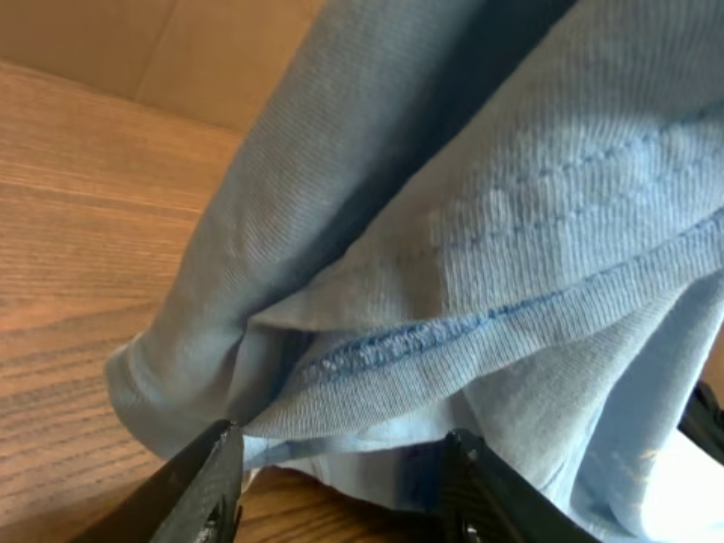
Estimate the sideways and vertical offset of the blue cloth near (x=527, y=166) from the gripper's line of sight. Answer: right by 24 millimeters, up by 57 millimeters
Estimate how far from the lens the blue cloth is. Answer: about 62 millimeters
